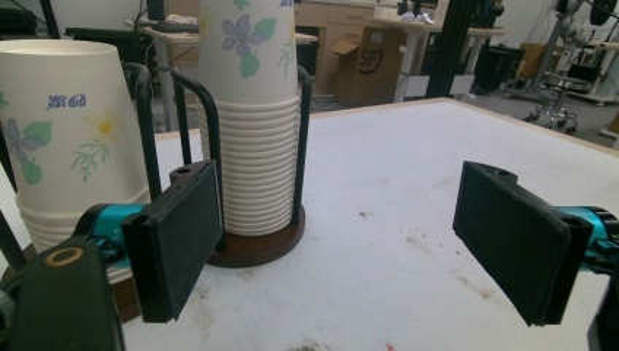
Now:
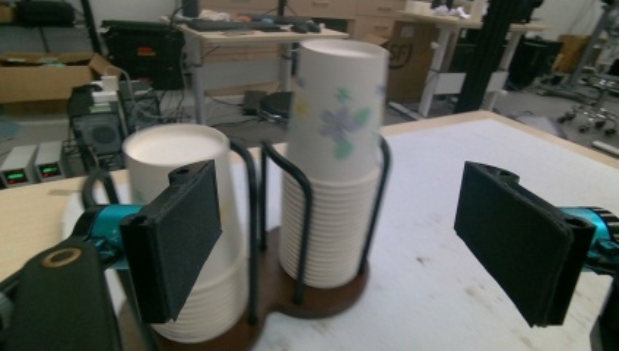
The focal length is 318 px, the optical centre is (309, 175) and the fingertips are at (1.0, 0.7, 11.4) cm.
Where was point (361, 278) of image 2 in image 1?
[294, 228]
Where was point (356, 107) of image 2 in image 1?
[258, 15]
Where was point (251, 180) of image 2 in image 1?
[140, 94]
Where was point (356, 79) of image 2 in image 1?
out of view
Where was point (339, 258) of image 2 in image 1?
[262, 199]
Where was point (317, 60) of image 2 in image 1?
out of view
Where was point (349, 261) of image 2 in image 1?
[276, 204]
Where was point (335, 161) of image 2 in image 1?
[241, 78]
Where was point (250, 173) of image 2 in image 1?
[141, 87]
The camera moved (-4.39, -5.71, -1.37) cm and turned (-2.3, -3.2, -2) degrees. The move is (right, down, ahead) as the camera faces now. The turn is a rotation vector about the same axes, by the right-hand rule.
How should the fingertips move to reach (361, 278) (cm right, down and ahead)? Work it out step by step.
Same point in image 1: (294, 228)
Lens distortion: small
With the camera's turn undone = (294, 228) rotated by (2.3, 3.2, 2) degrees = (310, 215)
Disparity in y = 215 - 278 = -63 px
Pixels from centre = 215 - 175 = 40 px
Depth = (focal length * move down - pixels from centre * move ahead) / disparity = (318 * (-5.71) - 40 * (-1.37)) / (-63) = (-1815.78 - (-54.8)) / (-63) = -1760.98 / (-63) = 28.0 cm
Right of the camera = (x - centre x) * depth / focal length = (361 - 309) * 28.0 / 318 = 4.6 cm
Down from the camera = (y - centre y) * depth / focal length = (278 - 175) * 28.0 / 318 = 9.1 cm
From the fingertips = (right, down, depth) - fingertips = (4.6, 9.1, 28.0) - (1.0, 0.7, 11.4) = (3.6, 8.4, 16.6) cm
Between the fingers? no
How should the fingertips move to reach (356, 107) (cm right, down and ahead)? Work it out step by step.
Same point in image 1: (258, 15)
Lens distortion: small
With the camera's turn undone = (258, 15) rotated by (2.3, 3.2, 2) degrees = (281, -2)
Disparity in y = -2 - 107 = -109 px
Pixels from centre = -2 - 175 = -177 px
Depth = (focal length * move down - pixels from centre * move ahead) / disparity = (318 * (-5.71) - (-177) * (-1.37)) / (-109) = (-1815.78 - 242.49) / (-109) = -2058.27 / (-109) = 18.9 cm
Right of the camera = (x - centre x) * depth / focal length = (356 - 309) * 18.9 / 318 = 2.8 cm
Down from the camera = (y - centre y) * depth / focal length = (107 - 175) * 18.9 / 318 = -4.0 cm
From the fingertips = (right, down, depth) - fingertips = (2.8, -4.0, 18.9) - (1.0, 0.7, 11.4) = (1.8, -4.7, 7.5) cm
Between the fingers? no
